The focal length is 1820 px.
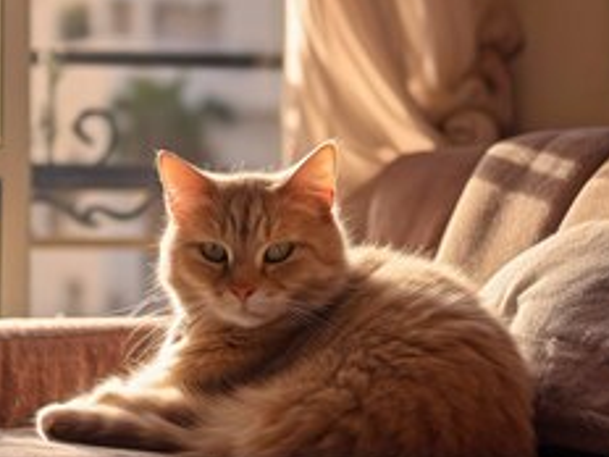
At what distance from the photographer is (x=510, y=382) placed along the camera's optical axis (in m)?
2.05

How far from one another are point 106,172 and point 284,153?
1614 mm

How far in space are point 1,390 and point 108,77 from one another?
1823 centimetres

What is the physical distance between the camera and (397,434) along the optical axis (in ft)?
6.49

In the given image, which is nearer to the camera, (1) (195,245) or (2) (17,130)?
(1) (195,245)

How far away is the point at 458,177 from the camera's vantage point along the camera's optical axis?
306 cm

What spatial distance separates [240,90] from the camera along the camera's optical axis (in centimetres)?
2462

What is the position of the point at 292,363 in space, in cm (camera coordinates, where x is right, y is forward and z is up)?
(-1, 225, -17)

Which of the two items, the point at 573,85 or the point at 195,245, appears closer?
the point at 195,245

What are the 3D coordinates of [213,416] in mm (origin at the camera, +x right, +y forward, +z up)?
(-109, 2192, -226)

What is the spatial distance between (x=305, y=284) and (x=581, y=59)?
54.1 inches

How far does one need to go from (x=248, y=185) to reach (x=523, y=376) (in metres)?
0.53

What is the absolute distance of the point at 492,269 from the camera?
2.74 metres

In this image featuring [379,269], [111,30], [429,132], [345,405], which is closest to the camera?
[345,405]

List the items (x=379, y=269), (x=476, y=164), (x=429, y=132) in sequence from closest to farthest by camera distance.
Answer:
1. (x=379, y=269)
2. (x=476, y=164)
3. (x=429, y=132)

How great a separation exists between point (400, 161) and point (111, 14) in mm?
23279

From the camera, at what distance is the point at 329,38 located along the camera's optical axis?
147 inches

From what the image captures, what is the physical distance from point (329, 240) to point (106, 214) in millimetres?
2601

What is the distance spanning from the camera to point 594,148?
2.74m

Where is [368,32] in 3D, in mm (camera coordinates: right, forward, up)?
(130, 3687, 397)

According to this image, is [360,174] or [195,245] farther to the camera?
[360,174]

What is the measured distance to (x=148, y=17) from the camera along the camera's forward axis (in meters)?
26.2

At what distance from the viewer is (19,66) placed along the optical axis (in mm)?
3847
